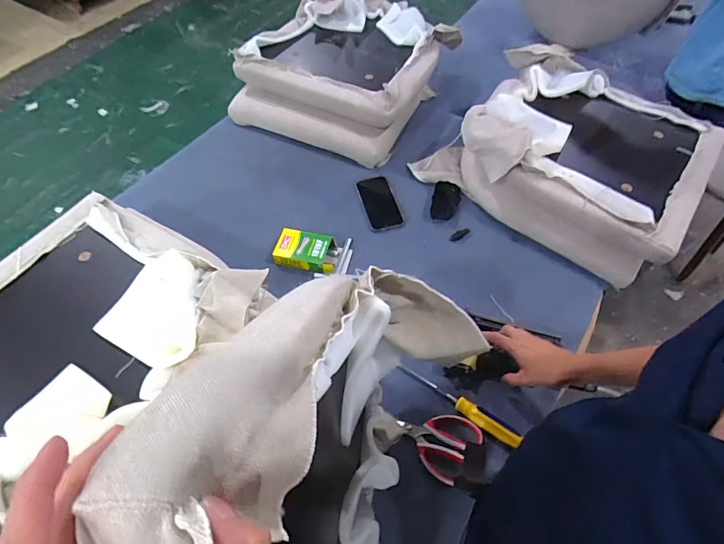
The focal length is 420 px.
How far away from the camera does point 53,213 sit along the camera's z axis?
6.744ft

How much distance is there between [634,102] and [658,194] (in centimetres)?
29.6

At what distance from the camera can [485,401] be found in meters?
0.719

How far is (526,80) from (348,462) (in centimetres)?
87.6

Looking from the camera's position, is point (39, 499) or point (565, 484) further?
point (565, 484)

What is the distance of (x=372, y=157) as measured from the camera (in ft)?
3.396

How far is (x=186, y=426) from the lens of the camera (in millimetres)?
195

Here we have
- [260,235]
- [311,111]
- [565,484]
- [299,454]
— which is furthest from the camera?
[311,111]

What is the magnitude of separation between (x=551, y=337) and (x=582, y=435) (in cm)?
45.9

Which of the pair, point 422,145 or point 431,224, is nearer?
point 431,224

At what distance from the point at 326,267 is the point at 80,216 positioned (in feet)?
1.589

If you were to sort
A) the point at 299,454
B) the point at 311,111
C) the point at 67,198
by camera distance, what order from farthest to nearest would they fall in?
the point at 67,198
the point at 311,111
the point at 299,454

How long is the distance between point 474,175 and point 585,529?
29.25 inches

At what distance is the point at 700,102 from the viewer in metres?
1.088

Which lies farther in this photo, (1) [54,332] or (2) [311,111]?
(2) [311,111]

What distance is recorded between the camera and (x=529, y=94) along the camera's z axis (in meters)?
0.938

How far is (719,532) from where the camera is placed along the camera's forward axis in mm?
181

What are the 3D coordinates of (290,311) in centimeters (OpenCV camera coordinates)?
(-5.8, 3.2, 33.8)

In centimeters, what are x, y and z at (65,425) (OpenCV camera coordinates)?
(-39.0, 20.2, 54.8)

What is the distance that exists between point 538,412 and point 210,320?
56.8 cm

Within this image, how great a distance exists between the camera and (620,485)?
0.846 feet

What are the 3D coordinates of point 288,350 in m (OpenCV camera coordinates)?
(-0.052, 0.055, 0.296)

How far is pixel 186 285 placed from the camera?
67.2cm
